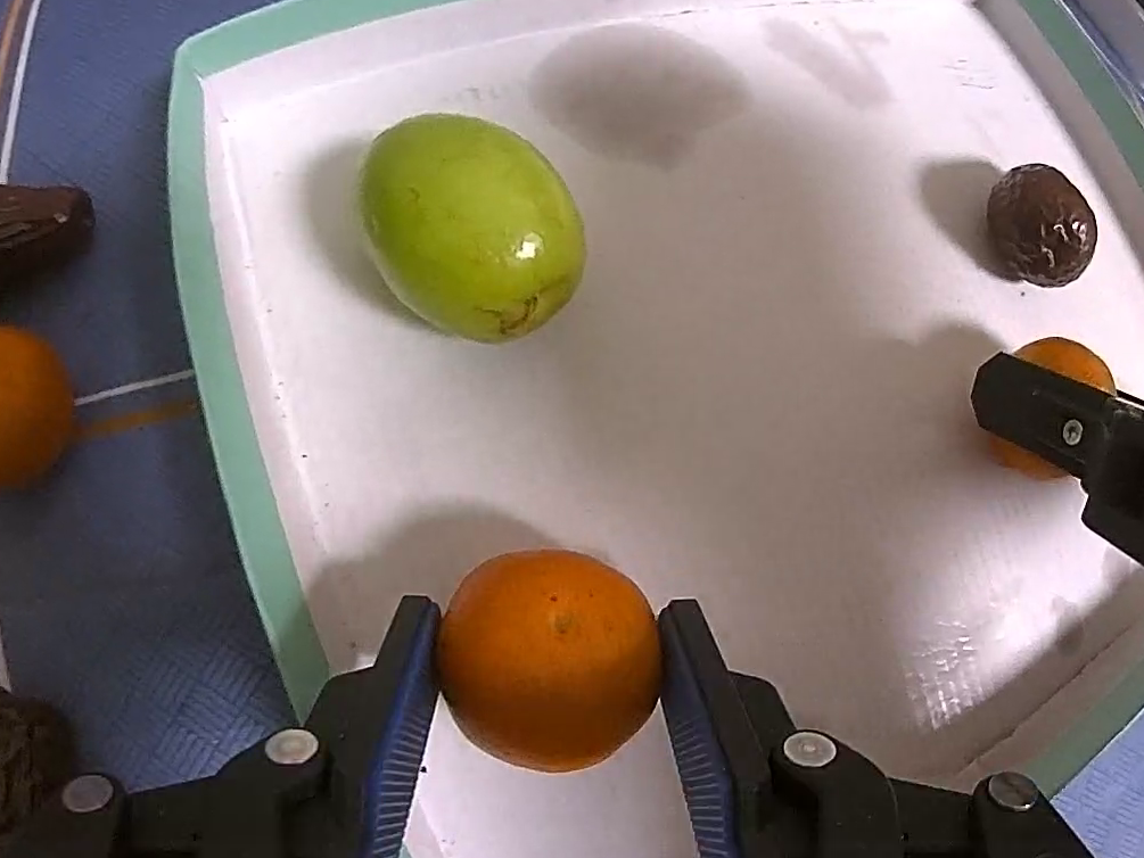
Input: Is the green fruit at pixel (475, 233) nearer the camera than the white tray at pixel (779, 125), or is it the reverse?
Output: The green fruit
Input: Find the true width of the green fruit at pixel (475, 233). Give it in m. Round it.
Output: ~0.04 m
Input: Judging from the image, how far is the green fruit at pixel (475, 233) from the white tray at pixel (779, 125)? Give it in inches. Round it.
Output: ~4 in
